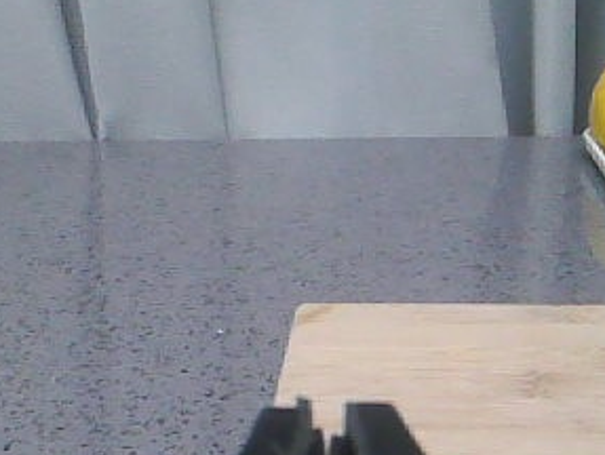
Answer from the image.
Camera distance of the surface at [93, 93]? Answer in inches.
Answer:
Approximately 27.4 inches.
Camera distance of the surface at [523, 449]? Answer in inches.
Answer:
Approximately 11.2 inches.
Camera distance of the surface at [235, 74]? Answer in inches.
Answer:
Approximately 27.6 inches.
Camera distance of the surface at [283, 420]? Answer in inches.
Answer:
Approximately 4.6 inches.
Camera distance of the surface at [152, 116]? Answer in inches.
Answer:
Approximately 27.5 inches.
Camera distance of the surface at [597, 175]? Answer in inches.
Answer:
Approximately 23.4 inches.
